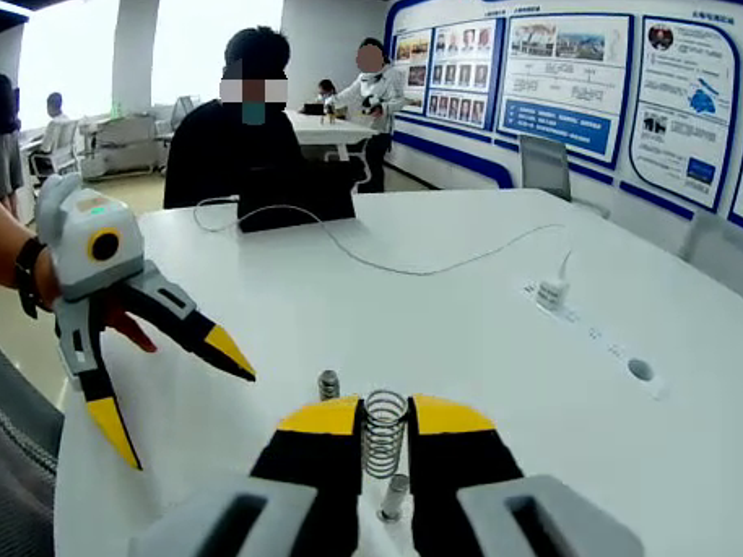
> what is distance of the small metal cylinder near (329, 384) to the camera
22.4 centimeters.
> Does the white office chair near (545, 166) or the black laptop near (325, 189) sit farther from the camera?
The white office chair.
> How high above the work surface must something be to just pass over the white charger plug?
4.2 centimeters.
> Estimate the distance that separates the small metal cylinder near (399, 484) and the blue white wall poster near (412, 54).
433.9 centimeters.
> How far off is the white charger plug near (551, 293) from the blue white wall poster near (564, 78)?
226.6 centimeters.
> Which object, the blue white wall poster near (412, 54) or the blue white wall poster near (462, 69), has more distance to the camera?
The blue white wall poster near (412, 54).
